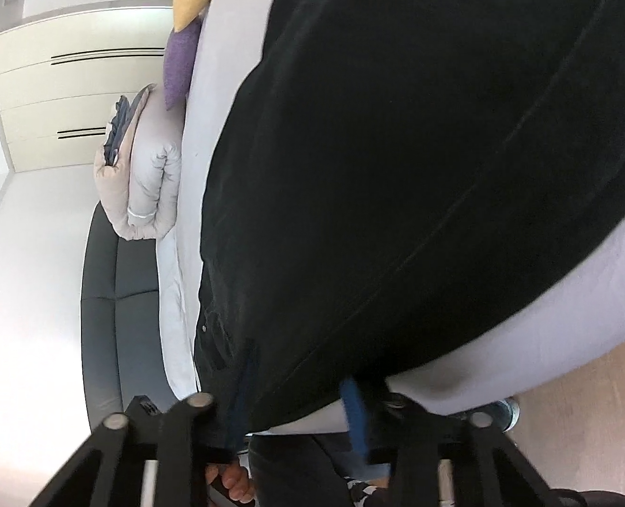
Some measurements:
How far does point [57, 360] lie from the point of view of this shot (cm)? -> Approx. 116.2 cm.
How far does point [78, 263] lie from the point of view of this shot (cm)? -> Approx. 156.2 cm.
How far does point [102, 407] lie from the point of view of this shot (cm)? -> Approx. 106.6 cm.
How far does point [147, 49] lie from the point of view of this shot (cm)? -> Approx. 170.0 cm.
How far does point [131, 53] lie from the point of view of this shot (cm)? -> Approx. 164.5 cm.
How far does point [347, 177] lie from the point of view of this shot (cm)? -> Approx. 10.6 cm.
